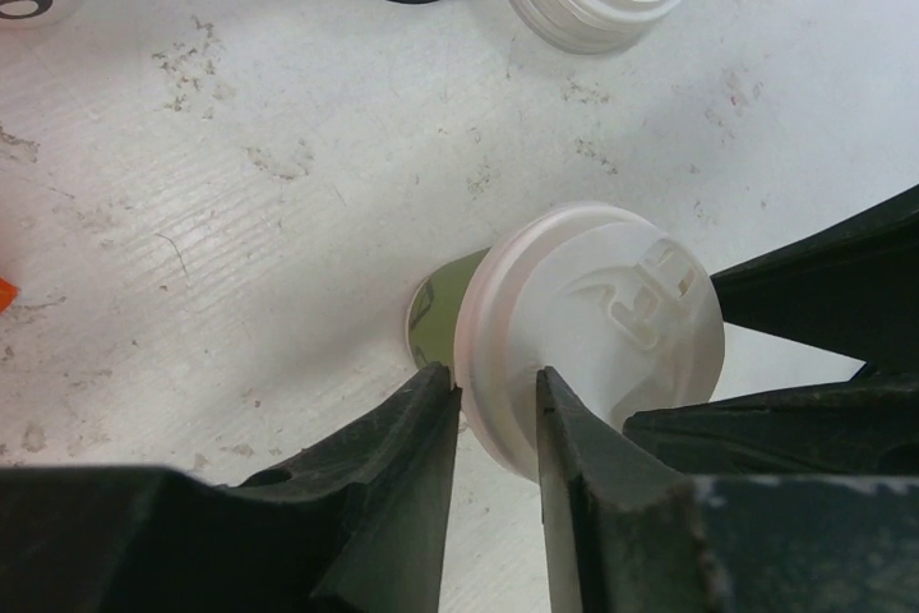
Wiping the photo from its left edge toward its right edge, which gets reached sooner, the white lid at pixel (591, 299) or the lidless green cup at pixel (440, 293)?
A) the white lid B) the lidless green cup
B) the lidless green cup
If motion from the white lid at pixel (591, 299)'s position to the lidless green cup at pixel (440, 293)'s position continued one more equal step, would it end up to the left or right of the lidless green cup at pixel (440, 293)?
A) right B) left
B) left
